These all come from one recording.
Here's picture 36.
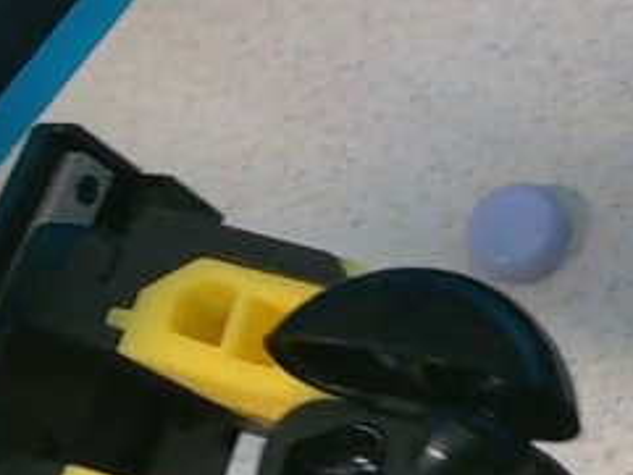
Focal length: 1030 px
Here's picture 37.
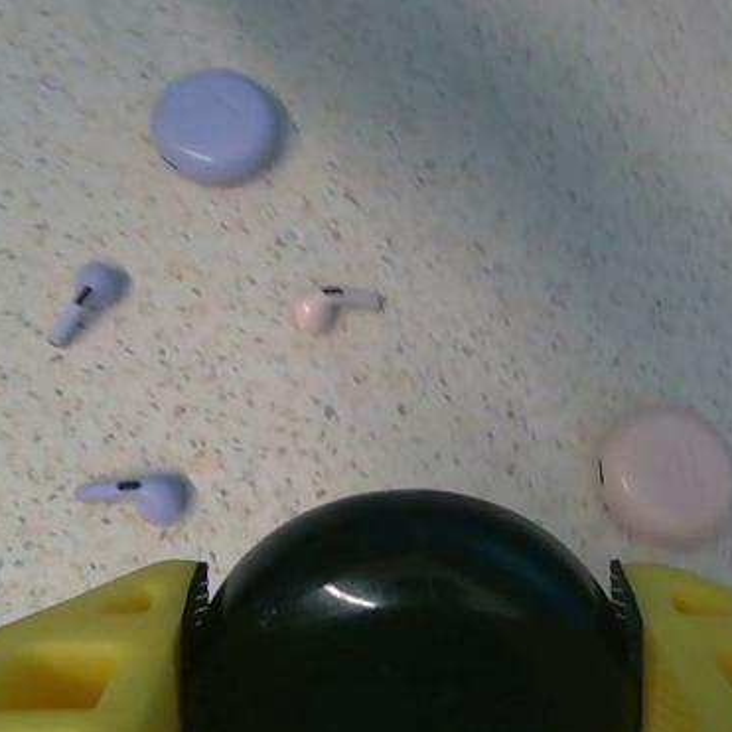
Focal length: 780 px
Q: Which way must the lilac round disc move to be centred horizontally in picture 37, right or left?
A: right
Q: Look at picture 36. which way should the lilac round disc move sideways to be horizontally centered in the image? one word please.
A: left
